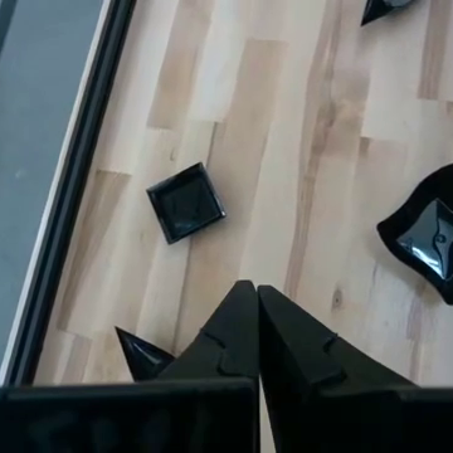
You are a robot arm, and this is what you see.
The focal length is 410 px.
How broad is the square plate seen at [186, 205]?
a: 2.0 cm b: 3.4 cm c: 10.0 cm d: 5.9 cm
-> d
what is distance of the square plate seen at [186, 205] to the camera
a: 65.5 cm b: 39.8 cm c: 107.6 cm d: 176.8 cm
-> b
